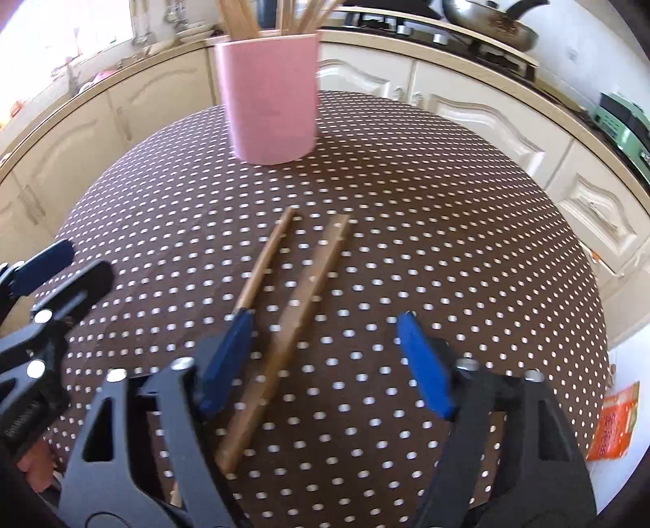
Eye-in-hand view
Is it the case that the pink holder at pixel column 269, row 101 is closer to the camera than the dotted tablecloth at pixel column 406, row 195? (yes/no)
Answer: Yes.
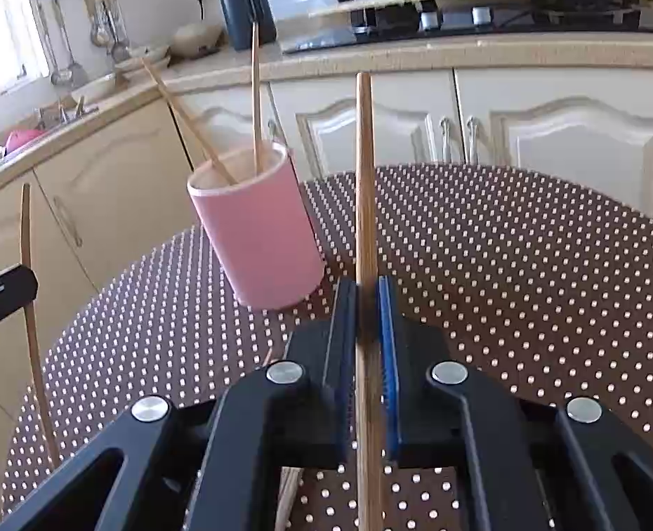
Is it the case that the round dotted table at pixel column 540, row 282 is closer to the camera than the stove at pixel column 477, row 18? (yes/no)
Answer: Yes.
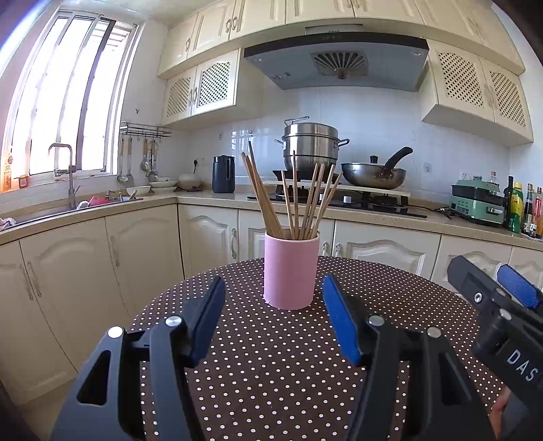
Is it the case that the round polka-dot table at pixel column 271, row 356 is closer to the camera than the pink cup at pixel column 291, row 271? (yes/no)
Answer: Yes.
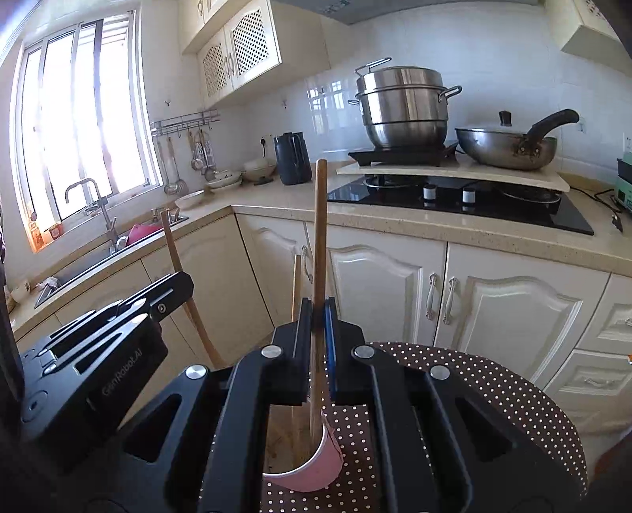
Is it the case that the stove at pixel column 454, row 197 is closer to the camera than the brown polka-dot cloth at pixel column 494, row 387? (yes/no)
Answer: No.
